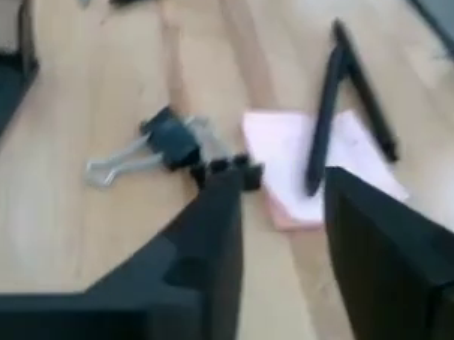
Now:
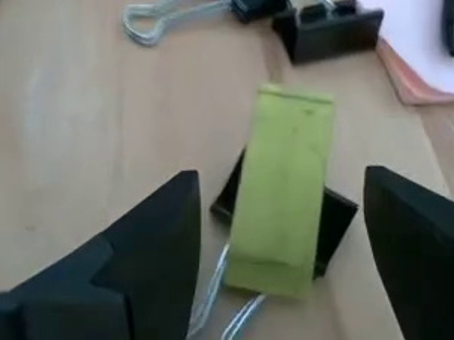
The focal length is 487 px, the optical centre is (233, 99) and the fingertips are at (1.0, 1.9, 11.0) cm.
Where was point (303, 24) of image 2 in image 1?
[210, 174]
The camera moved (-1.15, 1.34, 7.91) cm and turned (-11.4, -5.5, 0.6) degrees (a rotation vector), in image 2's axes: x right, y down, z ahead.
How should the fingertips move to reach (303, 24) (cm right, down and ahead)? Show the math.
Same point in image 1: (210, 174)
Lens distortion: small
With the camera's turn undone = (210, 174) rotated by (11.4, 5.5, -0.6) degrees = (257, 76)
Parallax in y = 76 - 24 = 52 px
Pixels from centre = 76 - 99 = -23 px
Depth = (focal length * move down - pixels from centre * move ahead) / parallax = (487 * 1.34 - (-23) * 7.91) / 52 = (652.58 - (-181.93)) / 52 = 834.51 / 52 = 16.0 cm
Right of the camera = (x - centre x) * depth / focal length = (303 - 233) * 16.0 / 487 = 2.3 cm
Down from the camera = (y - centre y) * depth / focal length = (24 - 99) * 16.0 / 487 = -2.5 cm
From the fingertips = (right, down, depth) - fingertips = (2.3, -2.5, 16.0) - (1.0, 1.9, 11.0) = (1.3, -4.4, 5.0) cm
Between the fingers? no
